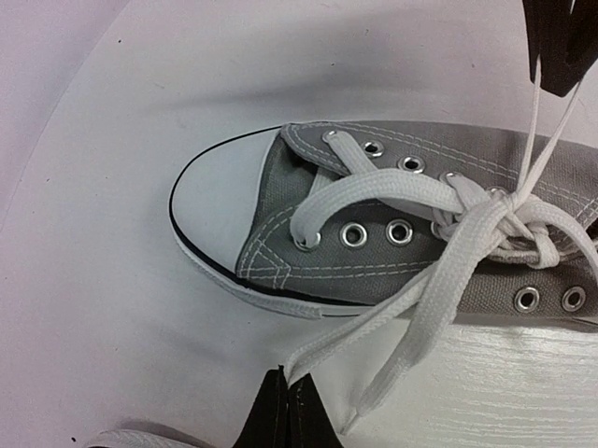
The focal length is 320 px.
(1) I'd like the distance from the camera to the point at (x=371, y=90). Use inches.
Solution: roughly 6.8 inches
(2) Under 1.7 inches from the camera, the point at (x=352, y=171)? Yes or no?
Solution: no
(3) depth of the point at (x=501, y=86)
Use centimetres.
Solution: roughly 14.6 centimetres
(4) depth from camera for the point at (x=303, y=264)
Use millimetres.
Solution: roughly 107 millimetres
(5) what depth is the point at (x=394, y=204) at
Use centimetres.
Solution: roughly 9.8 centimetres
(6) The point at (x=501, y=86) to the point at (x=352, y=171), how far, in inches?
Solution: roughly 5.0 inches
